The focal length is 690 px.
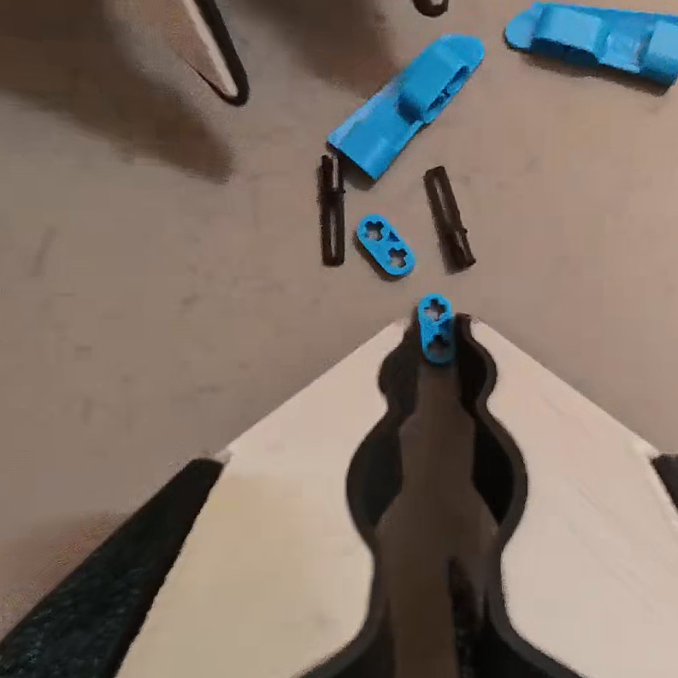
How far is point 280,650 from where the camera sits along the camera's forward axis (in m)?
0.069

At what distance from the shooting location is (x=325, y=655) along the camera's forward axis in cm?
6.8

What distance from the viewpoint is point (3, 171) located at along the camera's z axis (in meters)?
0.184

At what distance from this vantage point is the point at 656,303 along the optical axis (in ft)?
0.467

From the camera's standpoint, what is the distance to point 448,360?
0.503ft

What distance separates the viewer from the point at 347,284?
0.527 ft

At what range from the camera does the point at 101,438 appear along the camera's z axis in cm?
17.3

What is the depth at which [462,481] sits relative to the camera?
0.151 meters

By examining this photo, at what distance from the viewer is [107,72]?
178 mm
